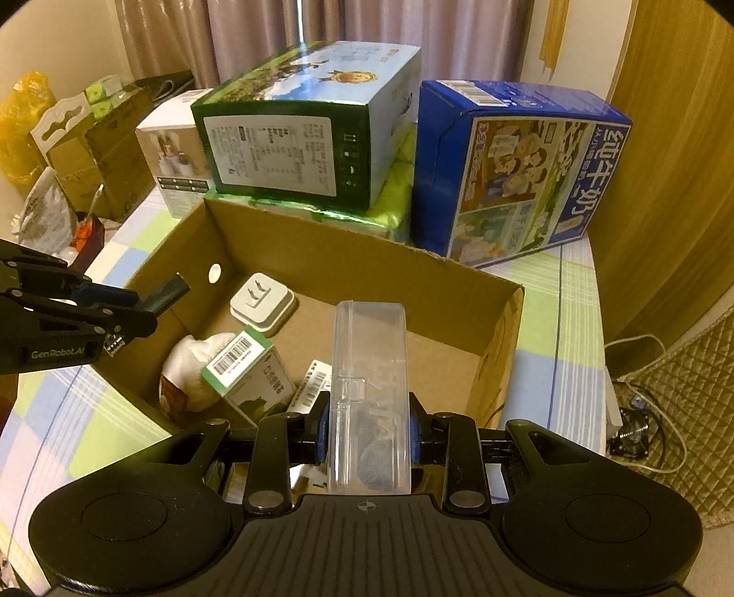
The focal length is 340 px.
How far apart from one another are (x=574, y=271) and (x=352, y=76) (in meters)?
0.40

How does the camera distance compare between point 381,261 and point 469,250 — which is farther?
point 469,250

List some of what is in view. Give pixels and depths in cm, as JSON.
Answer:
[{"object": "green-and-white carton", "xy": [246, 368], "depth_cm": 24.1}, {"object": "white pouch", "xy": [188, 372], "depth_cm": 31.2}, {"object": "white plug adapter", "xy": [264, 301], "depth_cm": 38.0}, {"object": "green carton", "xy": [312, 124], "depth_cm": 27.9}, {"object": "open cardboard box", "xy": [349, 257], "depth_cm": 32.5}, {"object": "blue milk carton", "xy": [519, 166], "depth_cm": 30.9}]

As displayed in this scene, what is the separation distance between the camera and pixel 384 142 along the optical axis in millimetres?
331

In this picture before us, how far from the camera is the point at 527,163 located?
309 mm

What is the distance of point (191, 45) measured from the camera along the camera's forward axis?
3.231 feet

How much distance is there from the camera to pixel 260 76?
312mm

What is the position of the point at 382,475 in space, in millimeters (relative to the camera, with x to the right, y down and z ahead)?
(5, 49, 99)

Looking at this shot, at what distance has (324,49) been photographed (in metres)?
0.38

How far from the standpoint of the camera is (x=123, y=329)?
7.26 inches

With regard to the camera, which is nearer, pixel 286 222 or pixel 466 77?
pixel 286 222

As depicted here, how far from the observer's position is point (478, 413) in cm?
25.4

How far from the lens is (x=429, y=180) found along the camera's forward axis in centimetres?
35.3

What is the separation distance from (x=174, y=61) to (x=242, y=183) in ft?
5.10

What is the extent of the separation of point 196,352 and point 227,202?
16.0 centimetres

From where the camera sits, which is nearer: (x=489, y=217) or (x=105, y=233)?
(x=489, y=217)

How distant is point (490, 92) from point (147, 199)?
617 mm

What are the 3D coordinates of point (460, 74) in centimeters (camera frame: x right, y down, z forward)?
(35.8, -91.5, 102.6)
